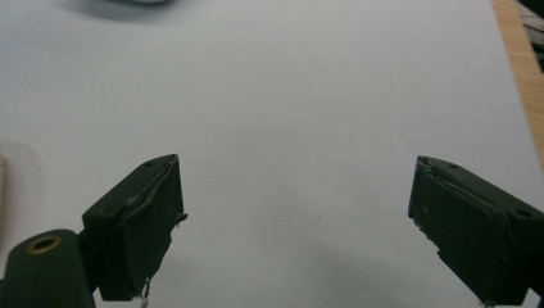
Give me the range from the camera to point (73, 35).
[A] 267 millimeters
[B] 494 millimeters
A
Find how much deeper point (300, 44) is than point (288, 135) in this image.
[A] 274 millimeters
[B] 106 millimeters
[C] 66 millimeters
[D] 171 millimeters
C
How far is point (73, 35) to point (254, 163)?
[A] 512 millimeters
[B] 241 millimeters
B
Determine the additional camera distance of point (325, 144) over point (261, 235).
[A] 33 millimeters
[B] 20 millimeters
A
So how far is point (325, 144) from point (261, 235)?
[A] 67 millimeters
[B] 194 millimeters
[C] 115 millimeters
A
